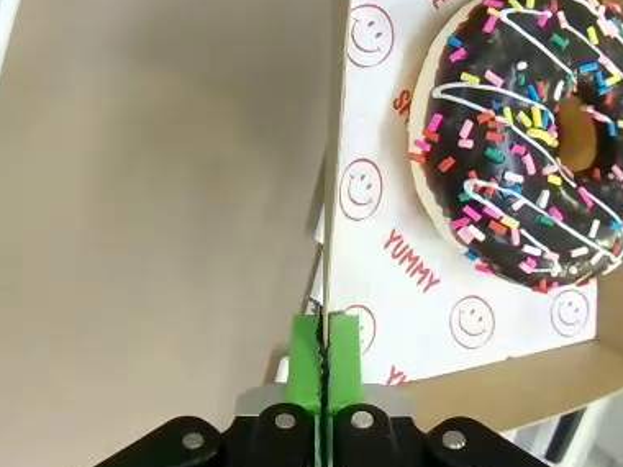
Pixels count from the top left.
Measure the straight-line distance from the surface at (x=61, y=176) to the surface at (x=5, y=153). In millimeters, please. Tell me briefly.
The distance from the surface at (x=61, y=176) to the surface at (x=5, y=153) is 43 millimeters.
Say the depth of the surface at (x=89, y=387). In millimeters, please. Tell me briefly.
In camera coordinates, the surface at (x=89, y=387) has a depth of 435 millimeters.
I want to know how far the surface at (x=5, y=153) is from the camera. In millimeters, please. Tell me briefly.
The camera is separated from the surface at (x=5, y=153) by 368 millimeters.
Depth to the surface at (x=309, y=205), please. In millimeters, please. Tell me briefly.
Measured from the camera, the surface at (x=309, y=205) is 469 millimeters away.
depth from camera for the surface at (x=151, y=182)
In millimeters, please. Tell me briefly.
The camera sees the surface at (x=151, y=182) at a depth of 415 millimeters.
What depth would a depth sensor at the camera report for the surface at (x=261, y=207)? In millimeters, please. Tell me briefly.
The camera sees the surface at (x=261, y=207) at a depth of 453 millimeters.
